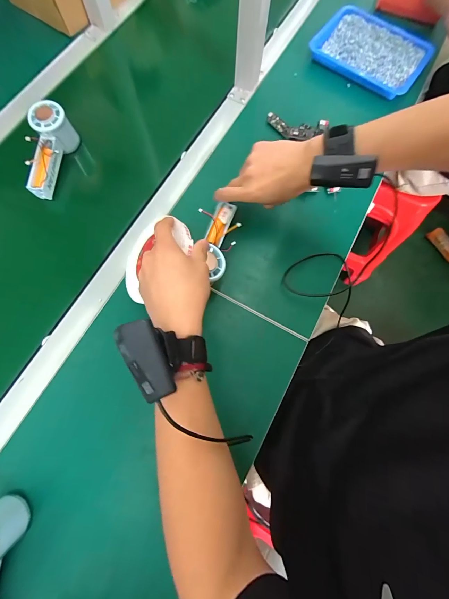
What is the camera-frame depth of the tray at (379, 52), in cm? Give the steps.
Opposite edges: (323, 26), (419, 75)
Real size across the view ≈ 22.8 cm
Size in pixels = √((419 - 323)² + (75 - 26)²) = 108 px
Focal length ≈ 260 px
Depth = focal length × real size / size in pixels = 260 × 22.8 / 108 = 54.9 cm
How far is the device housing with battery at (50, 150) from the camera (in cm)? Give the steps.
Opposite edges: (52, 100), (50, 200)
Real size across the view ≈ 16.8 cm
Size in pixels = √((52 - 50)² + (200 - 100)²) = 100 px
Depth = focal length × real size / size in pixels = 260 × 16.8 / 100 = 43.7 cm
